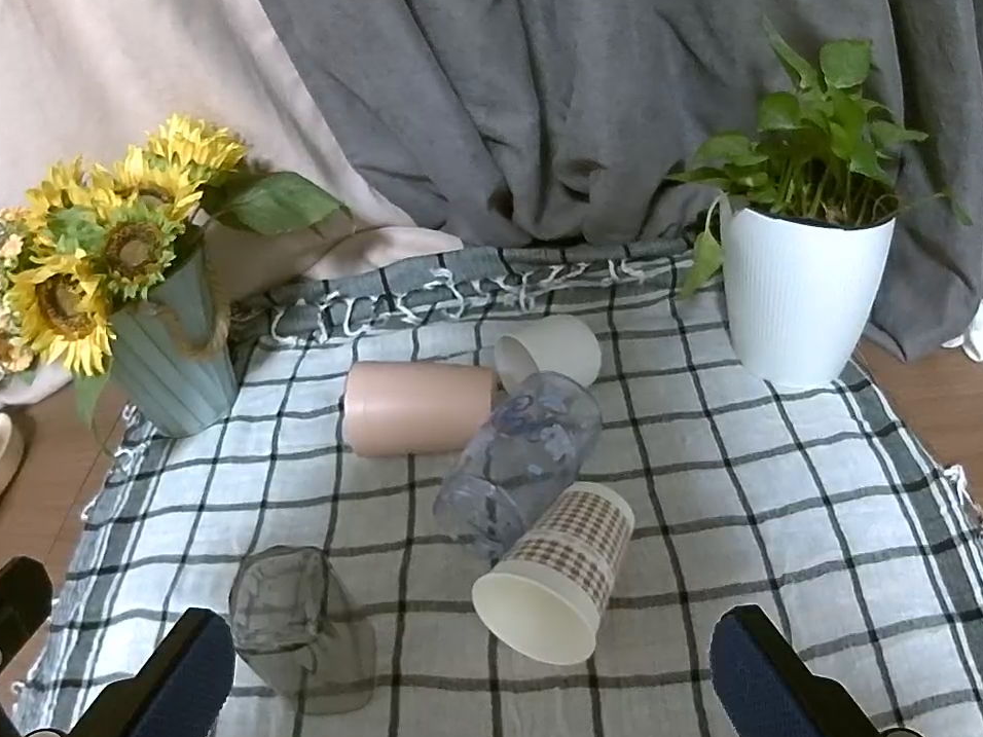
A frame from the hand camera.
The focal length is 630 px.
Would a line sliding down from the top of the photo reach the white potted plant at (801, 221) before the white cup at (550, 341)?
yes
If a sheet slid horizontally across the camera's lens and covered the white potted plant at (801, 221) before the patterned paper cup at (544, 601), which side did it come in from, right or left?
right
In a coordinate system for this image where y increases upward, would the white cup at (550, 341) get a higher y value than the white potted plant at (801, 221)?
no
If a detector's box for the white potted plant at (801, 221) landed squarely on the white cup at (550, 341), is the box displaced to the left or right of where it belongs?
left
